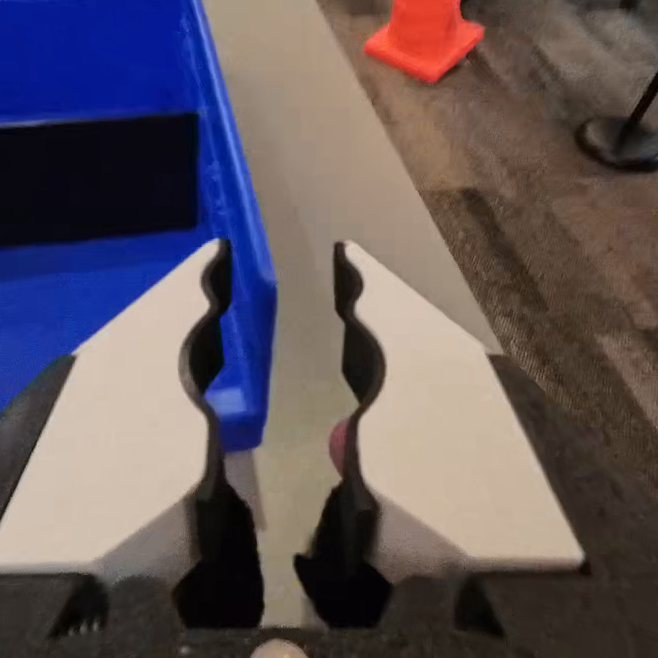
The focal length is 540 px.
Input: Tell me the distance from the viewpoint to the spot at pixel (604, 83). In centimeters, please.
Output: 185.2
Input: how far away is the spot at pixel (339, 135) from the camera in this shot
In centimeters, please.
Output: 38.3
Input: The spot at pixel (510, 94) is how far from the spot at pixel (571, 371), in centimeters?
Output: 105.9
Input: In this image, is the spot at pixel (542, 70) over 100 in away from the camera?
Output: No
